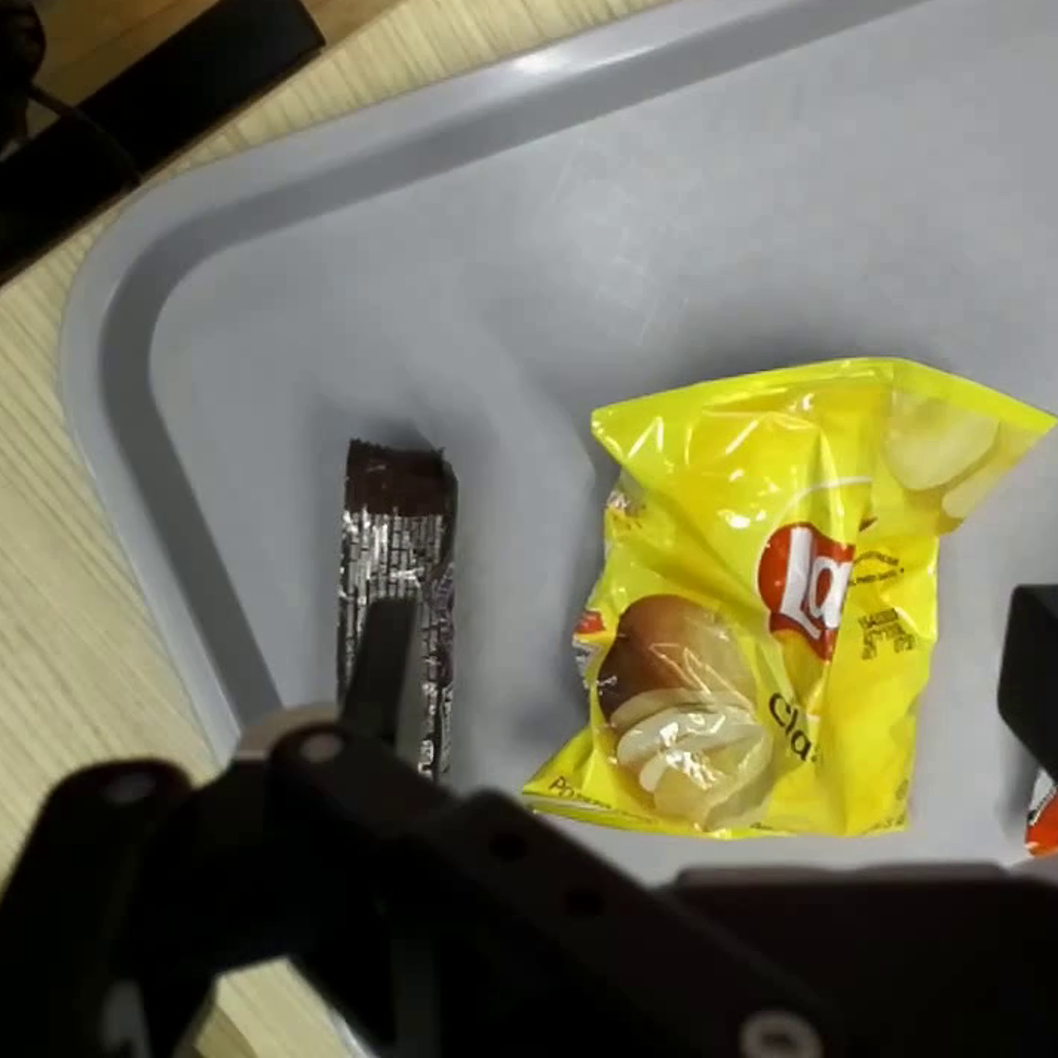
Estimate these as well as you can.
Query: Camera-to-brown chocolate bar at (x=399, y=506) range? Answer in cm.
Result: Around 28.4 cm.
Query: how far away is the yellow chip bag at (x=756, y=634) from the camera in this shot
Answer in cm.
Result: Around 28.1 cm.
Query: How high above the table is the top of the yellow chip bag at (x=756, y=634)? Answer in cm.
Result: Around 6.7 cm.
